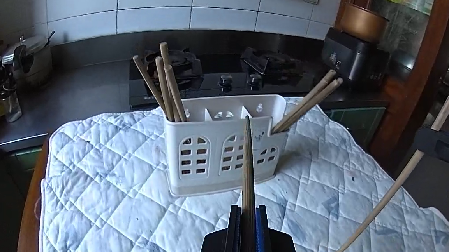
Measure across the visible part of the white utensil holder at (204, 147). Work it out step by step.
Actual span: about 15.4 cm
Opposite edges: (223, 96), (230, 189)
Span in pixels = sqrt((230 - 223)^2 + (189 - 96)^2) = 93 px
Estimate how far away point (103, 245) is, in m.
0.28
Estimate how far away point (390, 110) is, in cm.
105.5
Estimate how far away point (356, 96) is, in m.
0.96
